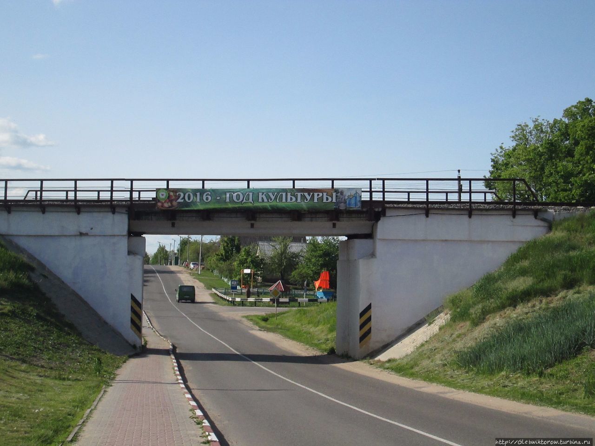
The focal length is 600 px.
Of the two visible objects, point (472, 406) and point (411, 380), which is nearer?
point (472, 406)

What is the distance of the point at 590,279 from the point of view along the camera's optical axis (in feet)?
64.2

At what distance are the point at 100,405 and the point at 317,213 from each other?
622 inches

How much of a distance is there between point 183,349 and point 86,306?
19.0 feet

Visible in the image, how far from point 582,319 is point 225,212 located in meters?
15.4

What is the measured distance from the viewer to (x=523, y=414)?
11.9 metres

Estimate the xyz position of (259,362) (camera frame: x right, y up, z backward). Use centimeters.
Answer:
(-154, -559, -2423)

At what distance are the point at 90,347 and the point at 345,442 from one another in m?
13.9

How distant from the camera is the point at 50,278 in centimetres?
2498

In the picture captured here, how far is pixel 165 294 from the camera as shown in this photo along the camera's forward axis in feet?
246

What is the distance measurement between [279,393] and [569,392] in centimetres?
682

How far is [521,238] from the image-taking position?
25.7 meters

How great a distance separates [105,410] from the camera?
11.3 meters

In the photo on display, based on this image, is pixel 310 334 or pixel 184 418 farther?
pixel 310 334

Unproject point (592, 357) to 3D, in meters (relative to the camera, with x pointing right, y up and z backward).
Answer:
(6.86, -3.13, -14.02)

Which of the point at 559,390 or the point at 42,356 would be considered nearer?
the point at 559,390

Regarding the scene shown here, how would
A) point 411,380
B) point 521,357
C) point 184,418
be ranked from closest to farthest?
point 184,418, point 521,357, point 411,380

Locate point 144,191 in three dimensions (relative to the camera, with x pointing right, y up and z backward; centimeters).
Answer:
(-665, 136, -2623)

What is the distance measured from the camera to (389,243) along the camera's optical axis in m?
25.6

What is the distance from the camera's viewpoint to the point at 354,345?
84.1ft

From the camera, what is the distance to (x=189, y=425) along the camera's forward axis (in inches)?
398

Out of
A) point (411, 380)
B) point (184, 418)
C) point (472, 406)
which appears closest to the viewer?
point (184, 418)

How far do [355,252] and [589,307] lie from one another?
1139cm
